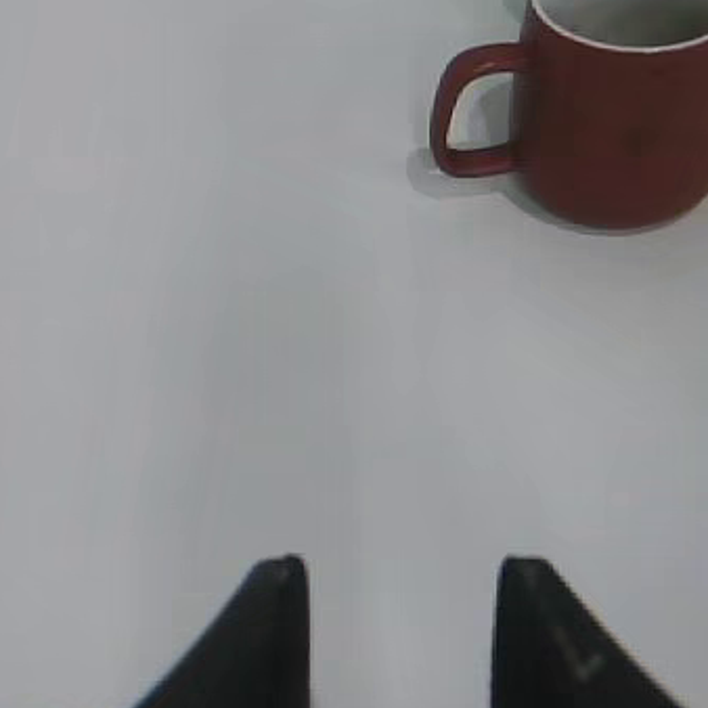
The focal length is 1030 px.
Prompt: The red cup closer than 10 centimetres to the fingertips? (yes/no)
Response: No.

